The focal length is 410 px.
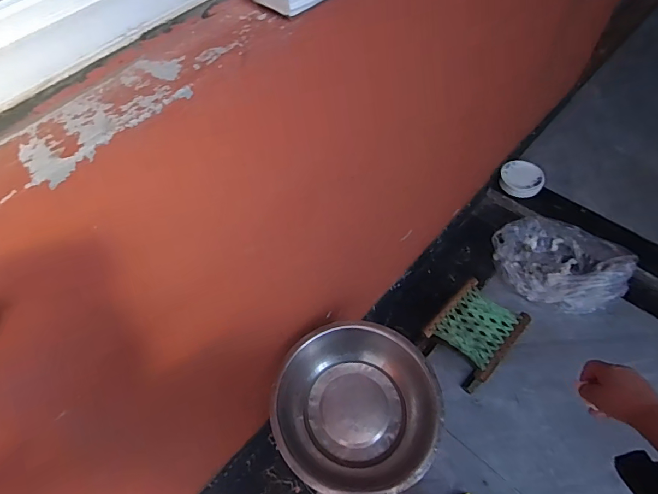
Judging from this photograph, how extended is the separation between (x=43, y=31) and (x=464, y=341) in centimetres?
124.8

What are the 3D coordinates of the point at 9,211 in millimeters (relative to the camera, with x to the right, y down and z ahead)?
(-270, -30, 332)

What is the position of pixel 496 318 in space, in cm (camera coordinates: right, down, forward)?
(53.0, 22.7, 133.5)

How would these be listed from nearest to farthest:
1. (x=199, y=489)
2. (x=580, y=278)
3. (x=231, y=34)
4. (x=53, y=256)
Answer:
1. (x=53, y=256)
2. (x=231, y=34)
3. (x=199, y=489)
4. (x=580, y=278)

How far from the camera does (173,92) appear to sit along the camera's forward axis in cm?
39.8

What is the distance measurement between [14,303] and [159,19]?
0.326 meters

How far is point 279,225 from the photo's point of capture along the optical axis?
135.3cm

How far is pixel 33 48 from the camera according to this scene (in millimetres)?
367

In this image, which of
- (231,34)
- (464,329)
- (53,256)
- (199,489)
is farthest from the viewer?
(464,329)

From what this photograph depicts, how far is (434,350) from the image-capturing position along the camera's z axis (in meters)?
1.436

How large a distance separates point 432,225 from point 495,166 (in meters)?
0.364

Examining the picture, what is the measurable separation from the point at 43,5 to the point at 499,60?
1.309 m

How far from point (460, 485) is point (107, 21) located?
136.7 cm

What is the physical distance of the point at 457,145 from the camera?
1563 mm

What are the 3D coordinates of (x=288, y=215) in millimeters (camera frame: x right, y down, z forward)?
(-138, -105, 1379)

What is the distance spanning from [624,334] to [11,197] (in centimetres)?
172.4

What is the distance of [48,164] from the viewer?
34.7 cm

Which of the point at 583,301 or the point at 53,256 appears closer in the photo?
the point at 53,256

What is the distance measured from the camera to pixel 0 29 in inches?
14.11

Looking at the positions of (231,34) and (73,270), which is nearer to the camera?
(73,270)

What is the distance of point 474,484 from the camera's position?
1219 mm

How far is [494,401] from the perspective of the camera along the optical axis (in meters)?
1.339

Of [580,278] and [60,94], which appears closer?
[60,94]
